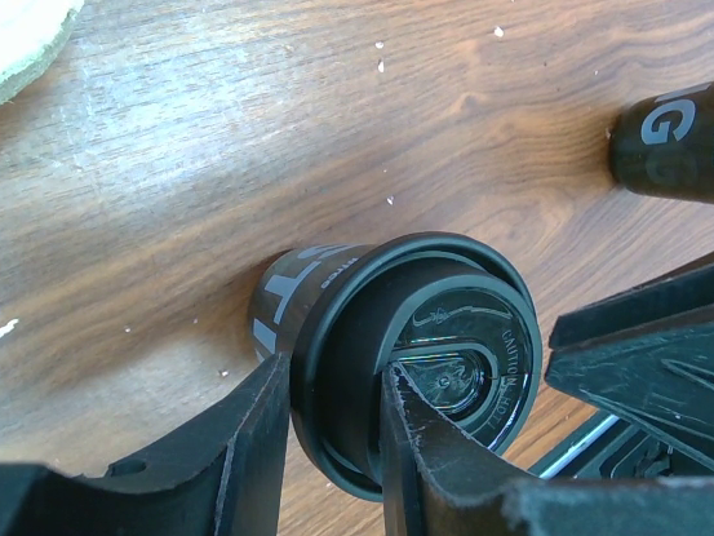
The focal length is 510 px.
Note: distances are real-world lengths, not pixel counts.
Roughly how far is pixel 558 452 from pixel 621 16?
308 mm

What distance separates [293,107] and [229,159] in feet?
0.12

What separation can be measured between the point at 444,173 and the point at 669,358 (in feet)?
0.51

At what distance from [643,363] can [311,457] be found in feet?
0.35

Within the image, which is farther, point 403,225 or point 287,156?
point 403,225

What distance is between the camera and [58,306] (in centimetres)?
18.8

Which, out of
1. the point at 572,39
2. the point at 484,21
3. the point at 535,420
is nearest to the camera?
the point at 484,21

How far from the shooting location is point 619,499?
0.106ft

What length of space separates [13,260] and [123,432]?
80mm

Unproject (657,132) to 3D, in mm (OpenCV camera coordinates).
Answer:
(187, -84, 311)

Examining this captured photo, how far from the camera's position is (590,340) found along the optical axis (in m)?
0.17

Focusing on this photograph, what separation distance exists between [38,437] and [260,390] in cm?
13.3

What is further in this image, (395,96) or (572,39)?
(572,39)

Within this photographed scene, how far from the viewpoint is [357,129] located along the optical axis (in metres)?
0.24

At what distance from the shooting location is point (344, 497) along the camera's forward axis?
0.27 meters

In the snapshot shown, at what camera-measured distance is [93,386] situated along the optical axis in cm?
19.8

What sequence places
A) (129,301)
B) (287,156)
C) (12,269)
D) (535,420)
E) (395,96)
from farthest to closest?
(535,420) → (395,96) → (287,156) → (129,301) → (12,269)

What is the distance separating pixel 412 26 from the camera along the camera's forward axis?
25.0 centimetres

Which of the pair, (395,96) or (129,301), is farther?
(395,96)

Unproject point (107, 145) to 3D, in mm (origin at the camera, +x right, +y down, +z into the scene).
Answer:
(-93, -46, 189)

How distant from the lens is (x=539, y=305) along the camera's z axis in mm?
333

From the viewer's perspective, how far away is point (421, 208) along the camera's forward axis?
0.27m

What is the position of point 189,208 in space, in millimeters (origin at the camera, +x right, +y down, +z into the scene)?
(-69, -24, 207)
